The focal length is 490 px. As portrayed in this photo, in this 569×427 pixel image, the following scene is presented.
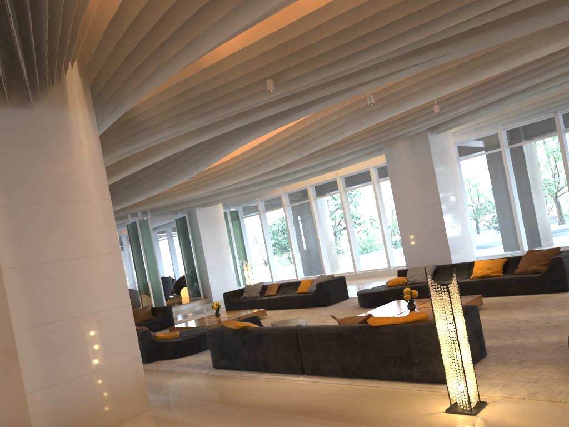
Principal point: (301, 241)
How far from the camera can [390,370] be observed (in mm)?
5008

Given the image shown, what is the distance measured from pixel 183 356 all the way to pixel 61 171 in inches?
164

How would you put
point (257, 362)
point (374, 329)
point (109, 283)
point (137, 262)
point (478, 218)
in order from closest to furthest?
point (374, 329), point (109, 283), point (257, 362), point (478, 218), point (137, 262)

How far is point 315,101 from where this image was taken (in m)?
7.48

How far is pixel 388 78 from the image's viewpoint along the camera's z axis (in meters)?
6.75

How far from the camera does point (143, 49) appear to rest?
4887mm

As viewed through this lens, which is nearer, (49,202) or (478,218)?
(49,202)

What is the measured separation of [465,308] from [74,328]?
414 centimetres

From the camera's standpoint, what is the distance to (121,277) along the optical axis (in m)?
5.71

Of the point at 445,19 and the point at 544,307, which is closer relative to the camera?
the point at 445,19

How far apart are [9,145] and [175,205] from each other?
478 inches

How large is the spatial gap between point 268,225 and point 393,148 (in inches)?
327

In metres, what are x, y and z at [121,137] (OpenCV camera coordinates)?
(-2.77, -1.62, 7.61)

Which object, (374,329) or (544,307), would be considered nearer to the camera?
(374,329)

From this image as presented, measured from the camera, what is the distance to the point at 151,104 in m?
6.88

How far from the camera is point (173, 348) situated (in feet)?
27.8

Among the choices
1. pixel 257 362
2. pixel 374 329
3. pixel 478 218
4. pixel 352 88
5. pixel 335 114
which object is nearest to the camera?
pixel 374 329

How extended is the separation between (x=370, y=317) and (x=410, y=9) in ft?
10.6

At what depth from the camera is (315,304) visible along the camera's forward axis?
37.6ft

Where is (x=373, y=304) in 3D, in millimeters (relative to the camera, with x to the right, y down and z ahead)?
(1428, 1245, 9835)

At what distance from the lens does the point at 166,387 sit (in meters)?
6.67

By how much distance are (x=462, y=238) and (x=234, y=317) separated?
19.1 feet

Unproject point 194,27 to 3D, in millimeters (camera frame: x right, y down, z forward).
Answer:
(-966, -1928, 4433)
